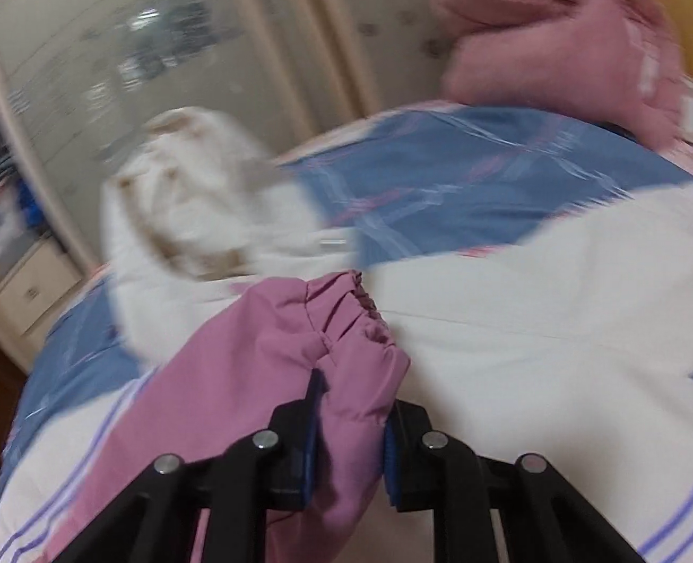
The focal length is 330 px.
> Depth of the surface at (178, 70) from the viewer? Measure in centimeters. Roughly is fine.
65 cm.
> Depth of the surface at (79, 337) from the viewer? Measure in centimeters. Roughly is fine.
45 cm.
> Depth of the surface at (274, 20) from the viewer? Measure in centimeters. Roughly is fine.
68 cm.
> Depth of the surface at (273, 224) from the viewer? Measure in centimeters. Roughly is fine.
27 cm.
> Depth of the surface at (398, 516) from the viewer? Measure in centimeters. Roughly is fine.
13 cm.
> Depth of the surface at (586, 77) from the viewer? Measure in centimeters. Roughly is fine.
38 cm.
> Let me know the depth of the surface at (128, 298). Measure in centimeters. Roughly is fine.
26 cm.
